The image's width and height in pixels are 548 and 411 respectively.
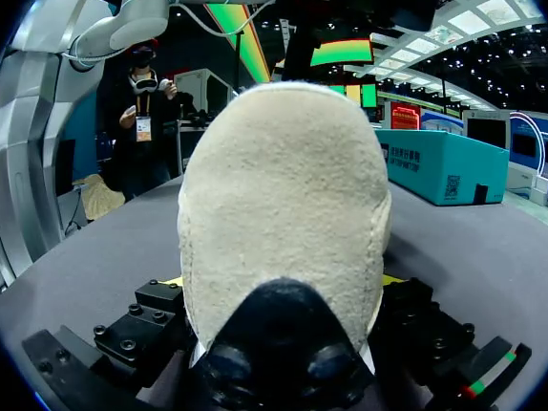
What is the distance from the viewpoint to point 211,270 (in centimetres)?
5.7

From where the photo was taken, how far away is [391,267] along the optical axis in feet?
0.519

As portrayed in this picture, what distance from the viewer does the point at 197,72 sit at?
4205 mm

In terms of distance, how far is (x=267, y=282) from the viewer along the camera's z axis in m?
0.052

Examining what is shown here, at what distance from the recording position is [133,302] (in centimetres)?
11.6

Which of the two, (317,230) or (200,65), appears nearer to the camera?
(317,230)

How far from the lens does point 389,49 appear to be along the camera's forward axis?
199.49 inches

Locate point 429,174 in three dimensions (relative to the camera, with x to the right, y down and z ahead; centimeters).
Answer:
(30.4, -5.9, 30.9)

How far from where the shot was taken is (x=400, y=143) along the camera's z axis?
16.27 inches

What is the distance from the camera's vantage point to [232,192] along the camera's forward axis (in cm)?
5.8

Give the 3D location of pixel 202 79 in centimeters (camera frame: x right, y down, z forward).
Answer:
(-188.4, -321.2, 427.5)

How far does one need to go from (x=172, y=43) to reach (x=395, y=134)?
691.5 centimetres

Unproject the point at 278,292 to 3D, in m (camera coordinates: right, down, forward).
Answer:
(0.001, 0.023, 0.051)

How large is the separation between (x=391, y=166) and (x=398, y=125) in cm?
783.0

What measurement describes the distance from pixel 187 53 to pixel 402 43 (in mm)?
7330

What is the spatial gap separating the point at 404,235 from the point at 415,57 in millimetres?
9045

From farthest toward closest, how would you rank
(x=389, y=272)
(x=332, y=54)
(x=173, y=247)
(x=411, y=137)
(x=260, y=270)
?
(x=332, y=54), (x=411, y=137), (x=173, y=247), (x=389, y=272), (x=260, y=270)

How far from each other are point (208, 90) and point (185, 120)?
346.9cm

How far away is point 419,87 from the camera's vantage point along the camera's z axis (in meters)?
5.800

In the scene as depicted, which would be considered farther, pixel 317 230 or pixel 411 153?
pixel 411 153

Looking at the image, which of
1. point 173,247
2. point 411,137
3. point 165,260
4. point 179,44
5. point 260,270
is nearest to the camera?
point 260,270

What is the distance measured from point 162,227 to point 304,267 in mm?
249

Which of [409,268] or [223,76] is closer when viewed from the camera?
[409,268]
